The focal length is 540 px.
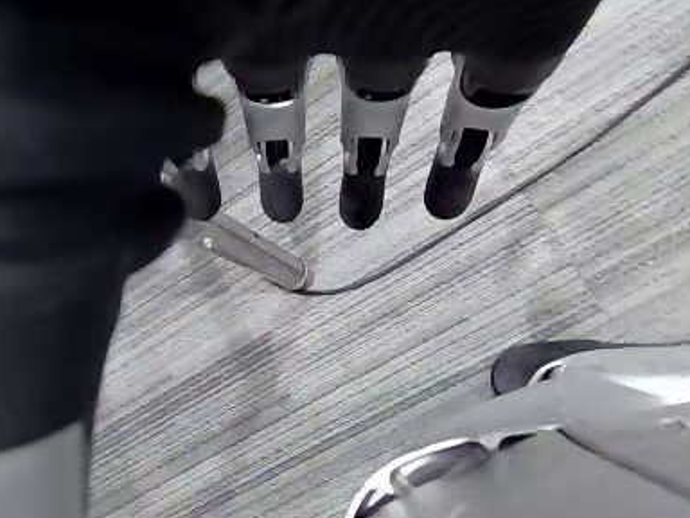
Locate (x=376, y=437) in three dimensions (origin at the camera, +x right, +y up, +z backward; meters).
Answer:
(0.033, -0.192, -0.581)

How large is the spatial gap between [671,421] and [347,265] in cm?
49.3

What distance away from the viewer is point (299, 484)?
582mm

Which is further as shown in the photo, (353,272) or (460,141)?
(353,272)

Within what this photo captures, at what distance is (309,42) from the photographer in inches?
3.51

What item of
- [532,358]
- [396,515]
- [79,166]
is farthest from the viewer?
[532,358]

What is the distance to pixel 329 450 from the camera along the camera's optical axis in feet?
1.92

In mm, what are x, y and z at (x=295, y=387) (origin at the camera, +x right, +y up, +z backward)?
(-56, -146, -607)

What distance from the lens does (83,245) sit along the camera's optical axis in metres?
0.05

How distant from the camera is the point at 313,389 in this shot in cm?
60.3

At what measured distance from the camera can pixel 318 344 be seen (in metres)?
0.61

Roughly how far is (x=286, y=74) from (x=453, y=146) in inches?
2.04

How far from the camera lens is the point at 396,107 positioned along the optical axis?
14.2 cm

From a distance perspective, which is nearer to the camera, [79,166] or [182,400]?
[79,166]

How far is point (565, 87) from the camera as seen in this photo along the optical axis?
2.094 feet

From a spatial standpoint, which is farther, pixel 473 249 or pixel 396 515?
pixel 473 249

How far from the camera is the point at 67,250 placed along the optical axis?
0.05m

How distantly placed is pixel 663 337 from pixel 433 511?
514 mm

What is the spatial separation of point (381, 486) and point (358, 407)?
43.1 cm

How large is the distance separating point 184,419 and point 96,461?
0.434 ft

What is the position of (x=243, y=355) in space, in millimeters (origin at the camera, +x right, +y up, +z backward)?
(-119, -113, -625)

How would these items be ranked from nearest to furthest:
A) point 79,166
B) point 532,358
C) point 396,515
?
1. point 79,166
2. point 396,515
3. point 532,358

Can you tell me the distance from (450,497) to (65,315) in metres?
0.12
